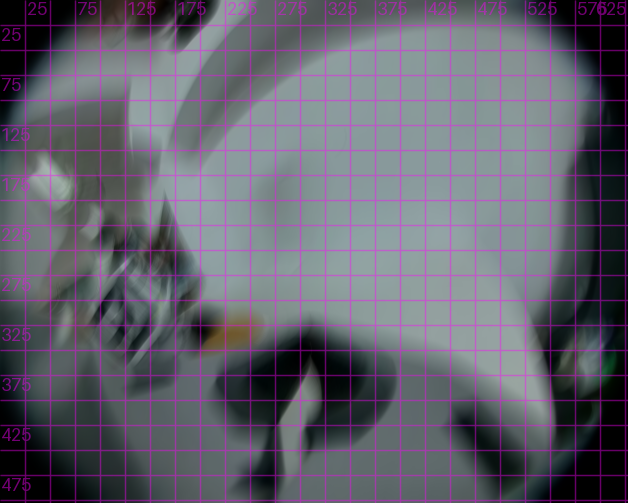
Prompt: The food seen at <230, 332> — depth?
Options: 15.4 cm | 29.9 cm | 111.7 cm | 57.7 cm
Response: 15.4 cm

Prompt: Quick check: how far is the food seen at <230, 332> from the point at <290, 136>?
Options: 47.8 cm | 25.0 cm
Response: 47.8 cm

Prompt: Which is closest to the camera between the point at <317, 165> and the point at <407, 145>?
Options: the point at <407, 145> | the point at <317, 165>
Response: the point at <407, 145>

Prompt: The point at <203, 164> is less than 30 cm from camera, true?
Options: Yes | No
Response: No

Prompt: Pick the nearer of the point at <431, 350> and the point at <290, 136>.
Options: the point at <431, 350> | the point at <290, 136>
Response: the point at <431, 350>

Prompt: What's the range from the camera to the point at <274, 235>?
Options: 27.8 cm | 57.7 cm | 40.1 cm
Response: 57.7 cm

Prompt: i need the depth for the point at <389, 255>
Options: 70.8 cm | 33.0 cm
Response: 33.0 cm

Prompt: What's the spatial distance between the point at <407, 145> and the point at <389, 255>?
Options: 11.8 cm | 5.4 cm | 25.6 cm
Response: 25.6 cm

